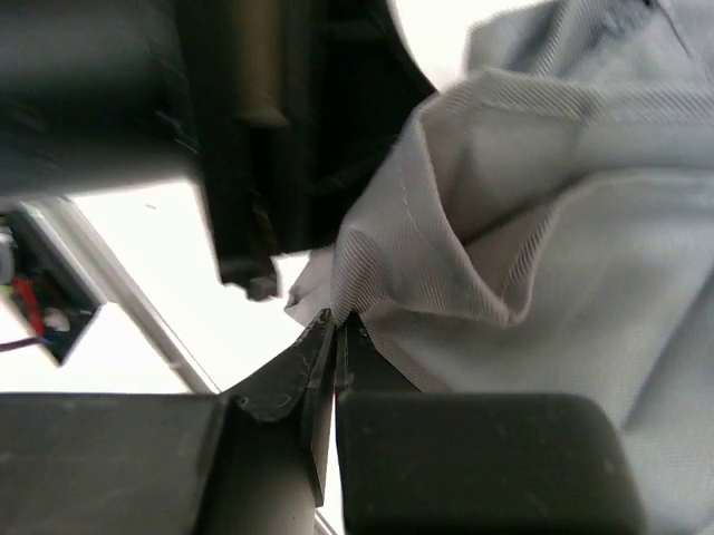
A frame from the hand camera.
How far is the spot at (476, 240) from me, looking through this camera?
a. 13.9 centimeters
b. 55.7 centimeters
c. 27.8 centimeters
a. 13.9 centimeters
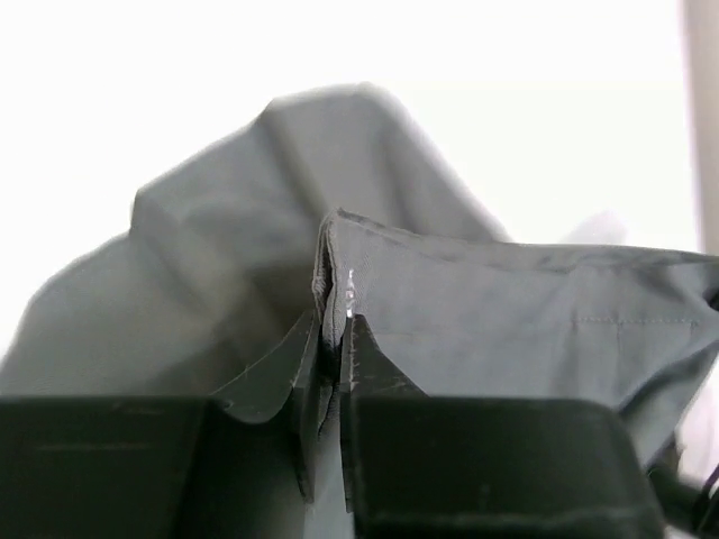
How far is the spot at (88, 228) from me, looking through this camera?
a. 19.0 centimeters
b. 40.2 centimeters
a. 19.0 centimeters
